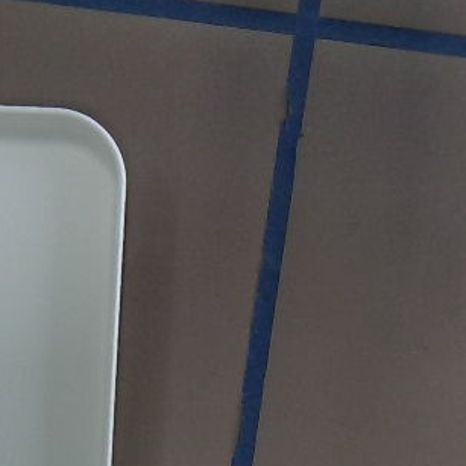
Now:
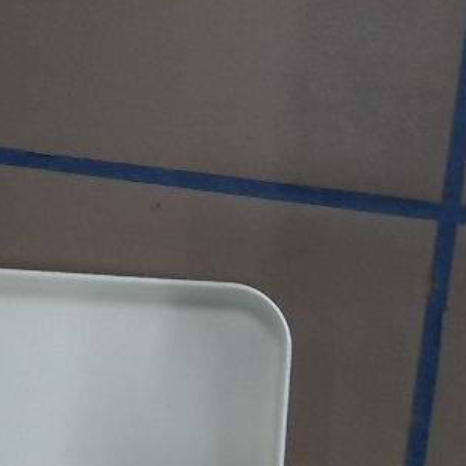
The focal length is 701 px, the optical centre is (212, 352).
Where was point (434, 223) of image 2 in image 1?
[289, 38]
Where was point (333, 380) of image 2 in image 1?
[176, 219]
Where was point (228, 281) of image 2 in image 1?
[56, 107]
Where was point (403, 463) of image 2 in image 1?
[251, 308]
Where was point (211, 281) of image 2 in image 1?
[35, 106]
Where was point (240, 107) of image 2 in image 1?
out of view
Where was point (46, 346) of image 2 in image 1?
out of view
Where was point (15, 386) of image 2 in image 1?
out of view
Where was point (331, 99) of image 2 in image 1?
out of view
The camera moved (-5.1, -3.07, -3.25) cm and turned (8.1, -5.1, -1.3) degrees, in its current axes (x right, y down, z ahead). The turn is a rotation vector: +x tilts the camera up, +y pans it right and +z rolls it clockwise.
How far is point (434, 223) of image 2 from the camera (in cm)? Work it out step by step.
Match in image 1: (289, 38)
Lens distortion: small
Without the rotation = (289, 38) rotated by (-8.1, 5.1, 1.3) degrees = (353, 150)
Disparity in x = 353 - 434 = -81 px
Pixels from centre = 353 - 212 = 141 px
Depth = (focal length * move right - pixels from centre * move ahead) / disparity = (701 * (-5.1) - 141 * (-3.25)) / (-81) = (-3575.1 - (-458.25)) / (-81) = -3116.85 / (-81) = 38.5 cm
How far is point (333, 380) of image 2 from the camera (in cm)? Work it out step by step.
Match in image 1: (176, 219)
Lens distortion: small
Without the rotation = (176, 219) rotated by (-8.1, 5.1, 1.3) degrees = (240, 320)
Disparity in x = 240 - 333 = -93 px
Pixels from centre = 240 - 212 = 28 px
Depth = (focal length * move right - pixels from centre * move ahead) / disparity = (701 * (-5.1) - 28 * (-3.25)) / (-93) = (-3575.1 - (-91)) / (-93) = -3484.1 / (-93) = 37.5 cm
